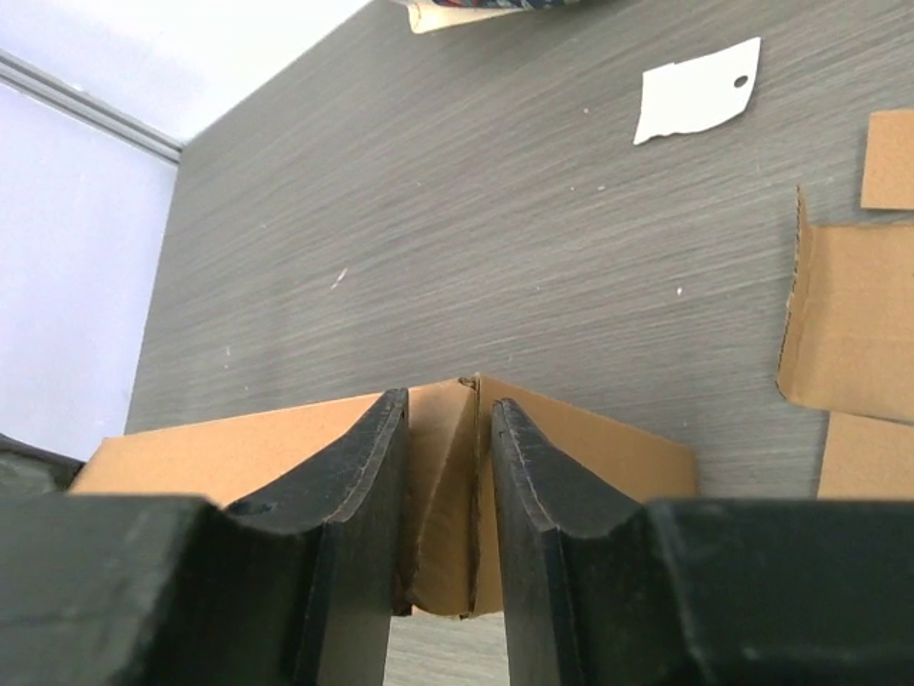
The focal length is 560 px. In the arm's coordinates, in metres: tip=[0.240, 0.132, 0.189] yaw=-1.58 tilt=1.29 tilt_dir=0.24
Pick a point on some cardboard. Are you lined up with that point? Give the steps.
Cardboard: at (890, 142)
Going straight down, the gripper lands at: (448, 409)
Offset right in the image ≈ 0.111 m
Offset up in the image ≈ 0.133 m
Image right, in the arm's axes = (cos(yaw), sin(yaw)) = (cos(-1.58), sin(-1.58)) = (-0.009, -1.000)
Image up, in the arm's axes = (-sin(yaw), cos(yaw)) = (1.000, -0.009)
Move = offset right × image right + offset up × image up = 0.111 × (-0.009, -1.000) + 0.133 × (1.000, -0.009) = (0.132, -0.112) m
Target = tip + move = (0.240, 0.132) + (0.132, -0.112) = (0.372, 0.020) m
Distance to move = √(0.132² + (-0.112)²) = 0.173 m
Lined up (within 0.02 m)? 0.173 ≥ 0.02, so no
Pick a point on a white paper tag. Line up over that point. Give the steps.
White paper tag: at (700, 93)
Going straight down, the gripper lands at: (448, 409)
Offset right in the image ≈ 0.036 m
Offset up in the image ≈ 0.209 m
Image right, in the arm's axes = (cos(yaw), sin(yaw)) = (cos(-1.58), sin(-1.58)) = (-0.009, -1.000)
Image up, in the arm's axes = (-sin(yaw), cos(yaw)) = (1.000, -0.009)
Move = offset right × image right + offset up × image up = 0.036 × (-0.009, -1.000) + 0.209 × (1.000, -0.009) = (0.209, -0.038) m
Target = tip + move = (0.240, 0.132) + (0.209, -0.038) = (0.449, 0.094) m
Distance to move = √(0.209² + (-0.038)²) = 0.212 m
Already lined up (within 0.02 m)? 0.212 ≥ 0.02, so no
